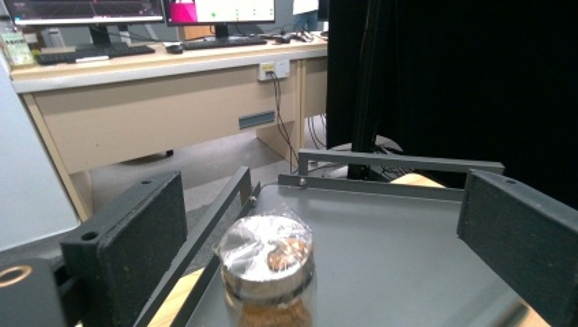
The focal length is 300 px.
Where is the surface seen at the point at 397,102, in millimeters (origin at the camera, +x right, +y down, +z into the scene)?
(549, -313, 1504)

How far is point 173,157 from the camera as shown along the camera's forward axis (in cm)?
227.0

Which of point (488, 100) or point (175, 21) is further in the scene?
point (175, 21)

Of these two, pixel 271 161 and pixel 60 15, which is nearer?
pixel 60 15

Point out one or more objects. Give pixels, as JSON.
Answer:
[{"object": "jar", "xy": [269, 273]}]

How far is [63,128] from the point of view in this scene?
46.84 inches

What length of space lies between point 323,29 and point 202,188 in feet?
4.517

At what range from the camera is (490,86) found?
1.043 metres

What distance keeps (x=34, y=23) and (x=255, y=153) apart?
144.8 cm

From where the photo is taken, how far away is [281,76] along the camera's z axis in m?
1.580

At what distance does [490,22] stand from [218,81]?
1129 millimetres

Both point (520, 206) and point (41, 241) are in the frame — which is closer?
point (520, 206)

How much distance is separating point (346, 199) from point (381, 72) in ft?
3.938

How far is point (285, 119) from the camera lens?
1.784 meters

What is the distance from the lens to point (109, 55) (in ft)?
4.352

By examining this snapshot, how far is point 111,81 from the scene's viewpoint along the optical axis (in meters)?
1.187

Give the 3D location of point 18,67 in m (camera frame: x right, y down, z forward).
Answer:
(-1.065, -0.381, 1.158)

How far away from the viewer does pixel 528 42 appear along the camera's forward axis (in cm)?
90.7
